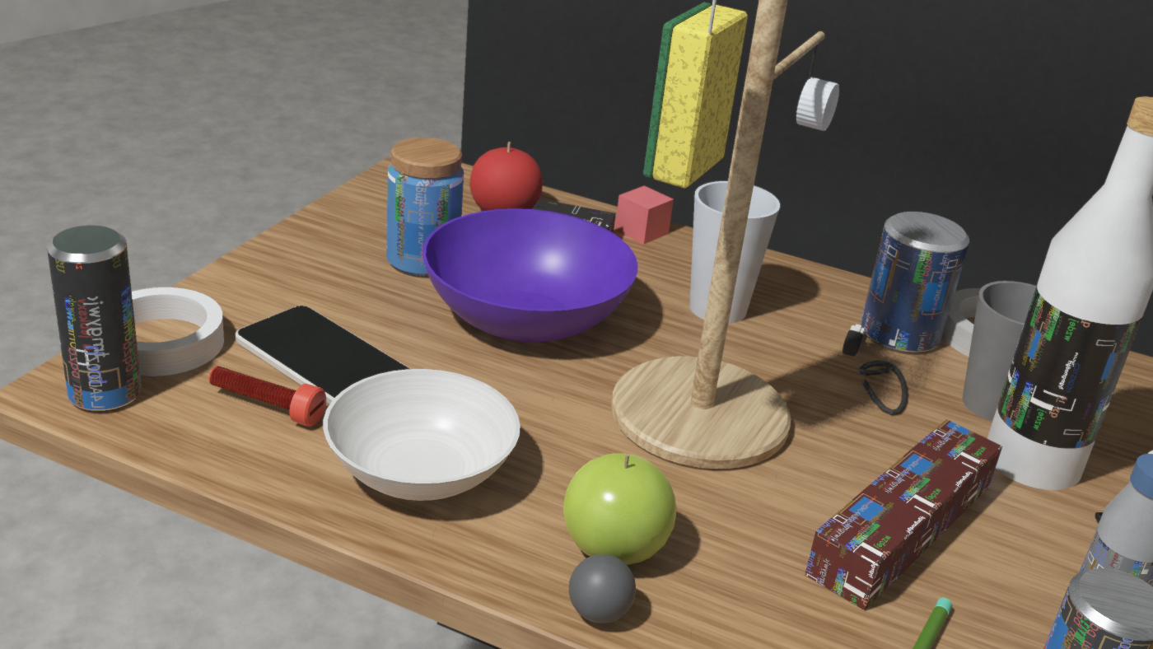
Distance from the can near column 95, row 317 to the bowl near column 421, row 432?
approximately 24.8 cm

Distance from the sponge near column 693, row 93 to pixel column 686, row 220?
approximately 73.2 cm

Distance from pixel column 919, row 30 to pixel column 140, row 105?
approximately 297.3 cm

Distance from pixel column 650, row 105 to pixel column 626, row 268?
approximately 38.9 cm

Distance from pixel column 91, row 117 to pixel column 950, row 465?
approximately 325.2 cm

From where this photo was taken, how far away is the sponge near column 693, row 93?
approximately 74.7 cm

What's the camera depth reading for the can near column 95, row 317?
approximately 88.2 cm

